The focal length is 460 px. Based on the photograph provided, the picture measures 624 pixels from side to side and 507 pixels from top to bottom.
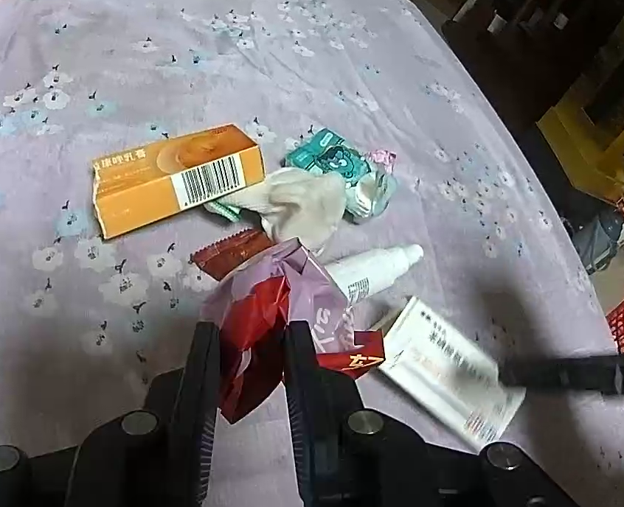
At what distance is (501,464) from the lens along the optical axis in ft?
0.23

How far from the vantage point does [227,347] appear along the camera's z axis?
11.6cm

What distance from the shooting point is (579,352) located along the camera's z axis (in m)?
0.36

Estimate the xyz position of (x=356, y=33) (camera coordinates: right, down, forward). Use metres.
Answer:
(0.067, -0.293, 0.558)

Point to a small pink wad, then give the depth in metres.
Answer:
(382, 157), 0.368 metres

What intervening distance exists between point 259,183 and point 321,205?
0.04m

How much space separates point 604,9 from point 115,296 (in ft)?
11.95

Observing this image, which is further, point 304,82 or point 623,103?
point 623,103

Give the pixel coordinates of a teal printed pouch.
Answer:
[332, 163]

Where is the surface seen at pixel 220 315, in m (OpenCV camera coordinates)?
(-0.025, 0.017, 0.123)

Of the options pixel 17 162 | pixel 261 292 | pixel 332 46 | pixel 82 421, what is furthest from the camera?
pixel 332 46

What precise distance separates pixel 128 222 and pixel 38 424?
12.3 cm

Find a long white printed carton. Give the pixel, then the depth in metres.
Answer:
(446, 369), 0.273 metres

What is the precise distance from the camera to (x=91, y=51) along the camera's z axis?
13.25 inches

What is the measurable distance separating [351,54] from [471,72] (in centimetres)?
258.7

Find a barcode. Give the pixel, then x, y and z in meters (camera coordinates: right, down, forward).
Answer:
(212, 180), at (-0.057, -0.042, 0.257)

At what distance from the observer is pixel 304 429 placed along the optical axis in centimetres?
8.2

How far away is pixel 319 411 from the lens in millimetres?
86

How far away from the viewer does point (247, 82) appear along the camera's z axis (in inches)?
15.45

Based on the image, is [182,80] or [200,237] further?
[182,80]

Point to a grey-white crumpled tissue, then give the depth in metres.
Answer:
[306, 207], 0.265 metres

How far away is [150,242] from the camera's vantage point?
10.36 inches
